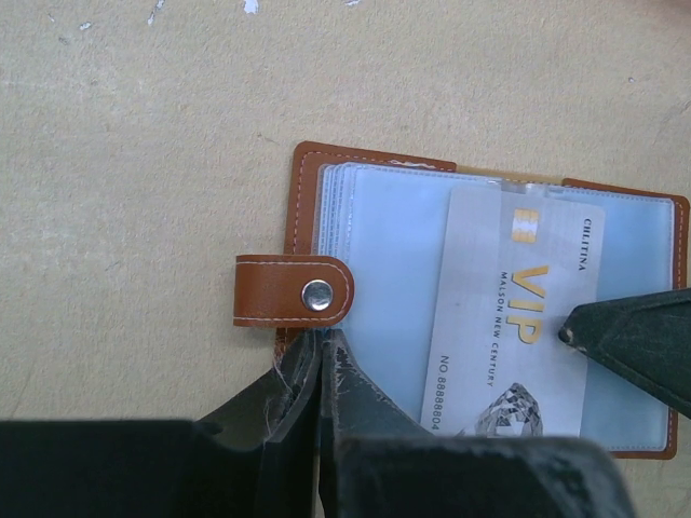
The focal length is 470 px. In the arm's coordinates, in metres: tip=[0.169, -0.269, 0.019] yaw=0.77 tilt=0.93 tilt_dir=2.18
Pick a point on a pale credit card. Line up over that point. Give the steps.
Pale credit card: pixel (523, 237)
Going straight down, the gripper lands at: (318, 339)
Gap right in the image: about 0.069 m
Gap up in the image: about 0.035 m
Image right, in the arm's axes = (cos(yaw), sin(yaw)) = (cos(0.77), sin(0.77)) = (0.718, 0.696)
Image up, in the arm's axes = (-sin(yaw), cos(yaw)) = (-0.696, 0.718)
Move = gap right * image right + gap up * image up = 0.069 * (0.718, 0.696) + 0.035 * (-0.696, 0.718) = (0.025, 0.073) m
Goal = tip + move = (0.169, -0.269) + (0.025, 0.073) = (0.194, -0.196) m
Length of the move = sqrt(0.025^2 + 0.073^2) = 0.077 m
Lined up before moving (within 0.02 m)? 0.077 >= 0.02, so no
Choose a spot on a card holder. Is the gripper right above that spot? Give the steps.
Card holder: pixel (627, 421)
Going straight down, the gripper lands at: (318, 339)
Gap right in the image: about 0.115 m
Gap up in the image: about -0.031 m
Image right, in the arm's axes = (cos(yaw), sin(yaw)) = (cos(0.77), sin(0.77)) = (0.718, 0.696)
Image up, in the arm's axes = (-sin(yaw), cos(yaw)) = (-0.696, 0.718)
Move = gap right * image right + gap up * image up = 0.115 * (0.718, 0.696) + (-0.031) * (-0.696, 0.718) = (0.104, 0.058) m
Goal = tip + move = (0.169, -0.269) + (0.104, 0.058) = (0.273, -0.211) m
Length of the move = sqrt(0.104^2 + 0.058^2) = 0.119 m
Lined up (within 0.02 m)? 0.119 >= 0.02, so no
